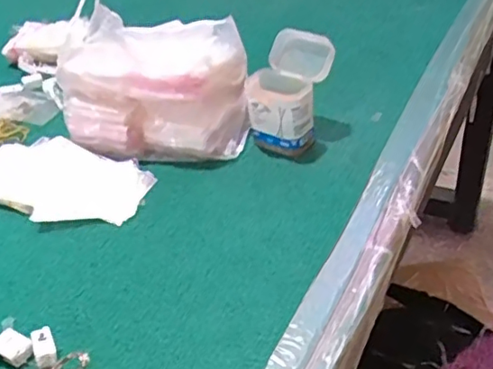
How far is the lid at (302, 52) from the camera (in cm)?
60.4
